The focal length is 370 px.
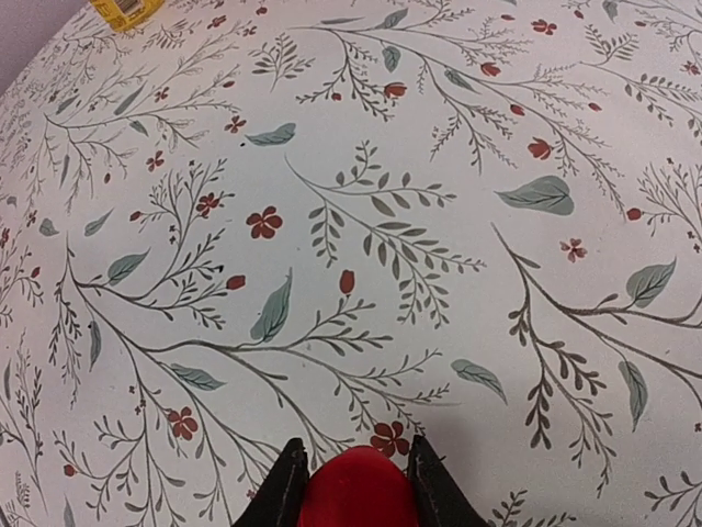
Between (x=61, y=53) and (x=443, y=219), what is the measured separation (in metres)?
0.50

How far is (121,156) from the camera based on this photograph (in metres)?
0.20

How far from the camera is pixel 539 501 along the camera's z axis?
0.341 feet

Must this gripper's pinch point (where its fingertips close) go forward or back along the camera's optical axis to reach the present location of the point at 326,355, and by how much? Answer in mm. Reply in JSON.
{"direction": "forward", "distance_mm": 45}

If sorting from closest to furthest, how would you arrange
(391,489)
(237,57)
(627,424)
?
(391,489)
(627,424)
(237,57)

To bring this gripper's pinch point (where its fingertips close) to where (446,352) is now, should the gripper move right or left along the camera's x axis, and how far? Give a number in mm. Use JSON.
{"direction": "right", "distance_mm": 33}

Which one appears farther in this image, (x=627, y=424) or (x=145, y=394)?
(x=145, y=394)

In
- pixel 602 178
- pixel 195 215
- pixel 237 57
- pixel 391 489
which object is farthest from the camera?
pixel 237 57

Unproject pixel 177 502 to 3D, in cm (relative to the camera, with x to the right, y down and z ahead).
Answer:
(-7.6, 10.4, 12.7)

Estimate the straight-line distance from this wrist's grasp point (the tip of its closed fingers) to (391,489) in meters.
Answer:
0.01

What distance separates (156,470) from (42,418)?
0.316 feet

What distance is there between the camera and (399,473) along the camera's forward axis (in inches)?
3.37

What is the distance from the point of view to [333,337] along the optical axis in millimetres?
140

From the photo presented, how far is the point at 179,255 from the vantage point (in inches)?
6.60

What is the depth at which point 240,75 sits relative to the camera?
8.09 inches

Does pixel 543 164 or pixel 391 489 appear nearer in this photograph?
pixel 391 489

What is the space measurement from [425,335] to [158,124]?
0.20m

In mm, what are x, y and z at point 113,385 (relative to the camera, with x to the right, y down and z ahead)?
(-117, 61, 151)

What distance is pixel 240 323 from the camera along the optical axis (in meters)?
0.15

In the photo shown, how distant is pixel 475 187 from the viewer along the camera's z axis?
15.0 cm

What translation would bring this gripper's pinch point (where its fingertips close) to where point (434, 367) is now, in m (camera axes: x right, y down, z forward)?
(0.028, -0.014, 0.036)

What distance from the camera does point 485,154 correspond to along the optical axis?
15.4cm

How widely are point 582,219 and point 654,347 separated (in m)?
0.06

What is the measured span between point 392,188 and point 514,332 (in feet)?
0.25

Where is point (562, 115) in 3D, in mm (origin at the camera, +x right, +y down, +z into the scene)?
(102, -71, 153)

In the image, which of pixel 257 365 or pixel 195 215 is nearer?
pixel 257 365
